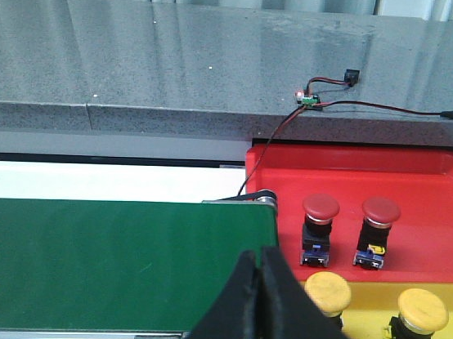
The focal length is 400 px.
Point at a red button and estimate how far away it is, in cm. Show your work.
Position in the image: (320, 207)
Edges: (303, 207), (339, 207)
Size in the image = 339 - 303 = 36 px
Real size ≈ 3.7 cm
Distance = focal length * real size / size in the image = 400 * 3.7 / 36 = 41.1 cm
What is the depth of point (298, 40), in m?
0.84
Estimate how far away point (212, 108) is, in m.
0.55
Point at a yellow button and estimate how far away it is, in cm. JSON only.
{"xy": [423, 309], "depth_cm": 31.5}
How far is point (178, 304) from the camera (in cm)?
31.5
